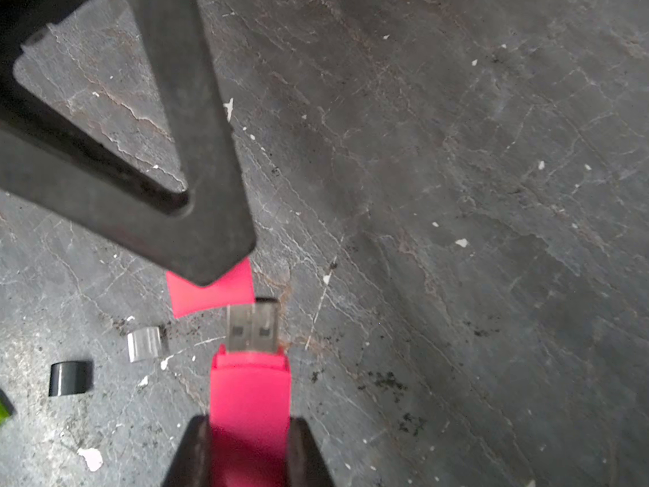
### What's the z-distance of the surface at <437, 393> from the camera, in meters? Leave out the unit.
0.211

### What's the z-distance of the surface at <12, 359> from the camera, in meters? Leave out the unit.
0.175

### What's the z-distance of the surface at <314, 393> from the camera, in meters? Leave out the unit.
0.200

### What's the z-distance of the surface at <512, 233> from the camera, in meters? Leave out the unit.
0.240

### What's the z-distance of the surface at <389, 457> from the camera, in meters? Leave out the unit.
0.200

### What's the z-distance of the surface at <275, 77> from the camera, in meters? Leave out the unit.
0.238

